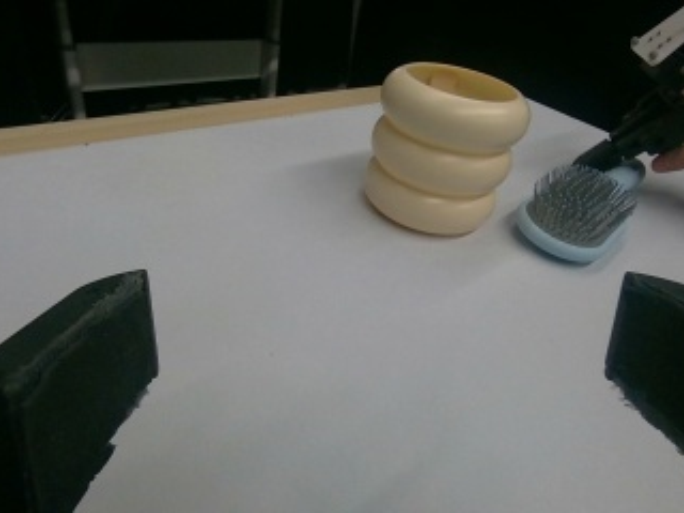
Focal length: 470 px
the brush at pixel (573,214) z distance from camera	0.332 meters
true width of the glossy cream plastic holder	0.095 meters
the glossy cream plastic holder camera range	0.285 meters
